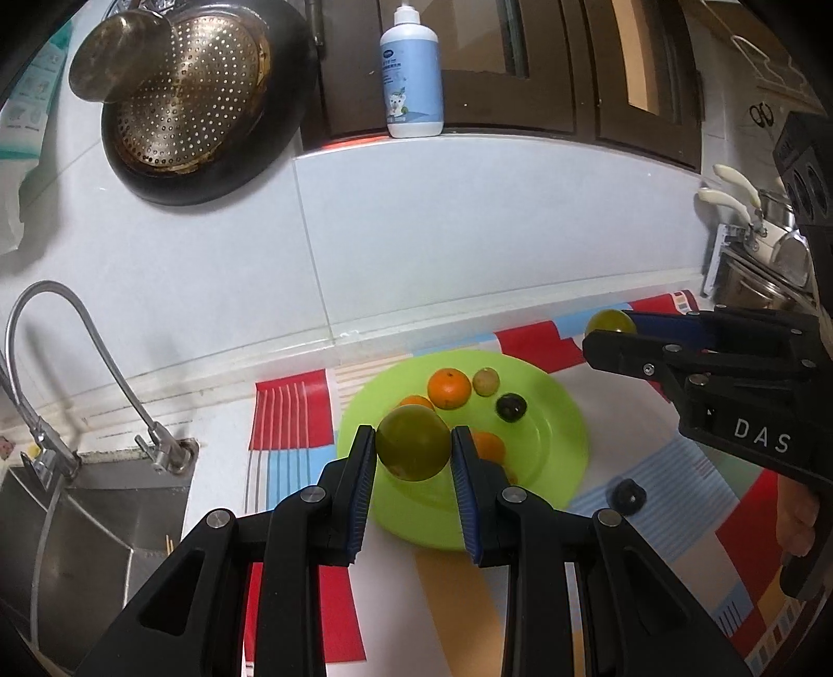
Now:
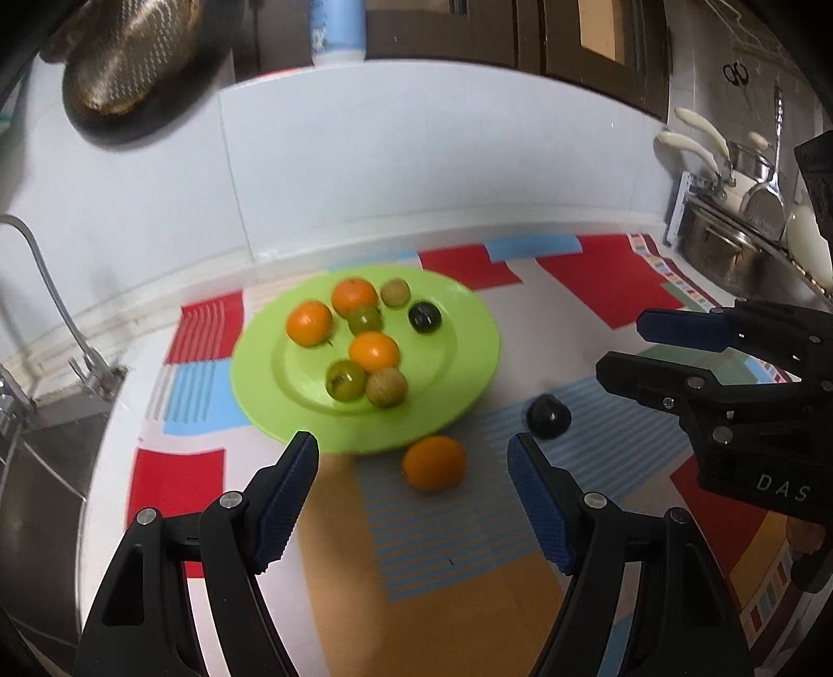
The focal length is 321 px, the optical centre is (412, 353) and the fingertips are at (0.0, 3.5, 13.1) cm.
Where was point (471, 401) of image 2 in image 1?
[571, 492]
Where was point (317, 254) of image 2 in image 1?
[400, 336]
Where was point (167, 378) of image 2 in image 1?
[257, 465]
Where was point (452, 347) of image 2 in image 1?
[546, 436]
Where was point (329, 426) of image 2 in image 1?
[444, 521]
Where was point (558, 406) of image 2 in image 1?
[637, 489]
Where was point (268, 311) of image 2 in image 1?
[361, 399]
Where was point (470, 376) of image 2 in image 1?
[566, 466]
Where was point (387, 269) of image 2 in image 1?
[472, 354]
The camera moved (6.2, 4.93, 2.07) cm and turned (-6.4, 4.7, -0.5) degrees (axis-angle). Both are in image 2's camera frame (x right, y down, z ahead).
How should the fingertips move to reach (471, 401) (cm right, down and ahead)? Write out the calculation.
In image 1: (571, 492)
Lens distortion: too large to triangulate
Depth by eye ≈ 19.6 cm
Right of the camera = (x - centre x) * depth / focal length = (471 - 412) * 19.6 / 321 = 3.6 cm
Down from the camera = (y - centre y) * depth / focal length = (401 - 353) * 19.6 / 321 = 2.9 cm
From the fingertips = (right, down, depth) - fingertips = (3.6, 2.9, 19.6) - (0.0, 3.5, 13.1) = (3.6, -0.6, 6.5) cm
Between the fingers? no
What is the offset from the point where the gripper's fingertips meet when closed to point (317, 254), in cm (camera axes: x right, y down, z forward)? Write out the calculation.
In image 1: (400, 336)
Lens distortion: too large to triangulate
Depth by eye ≈ 32.9 cm
Right of the camera ≈ -10.4 cm
Down from the camera ≈ -10.8 cm
From the fingertips = (right, down, depth) - fingertips = (-10.4, -10.8, 32.9) - (0.0, 3.5, 13.1) = (-10.4, -14.3, 19.8) cm
Between the fingers? no
